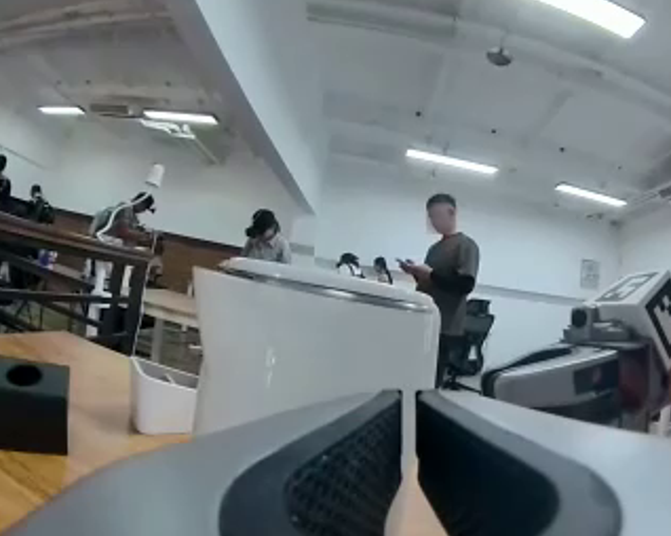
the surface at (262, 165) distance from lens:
17.7 ft
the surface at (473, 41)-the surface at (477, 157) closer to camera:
the surface at (473, 41)
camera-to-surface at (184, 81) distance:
13.2 ft
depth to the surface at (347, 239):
16.6 ft
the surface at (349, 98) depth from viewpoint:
12.8 ft
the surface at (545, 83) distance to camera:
8.5 ft
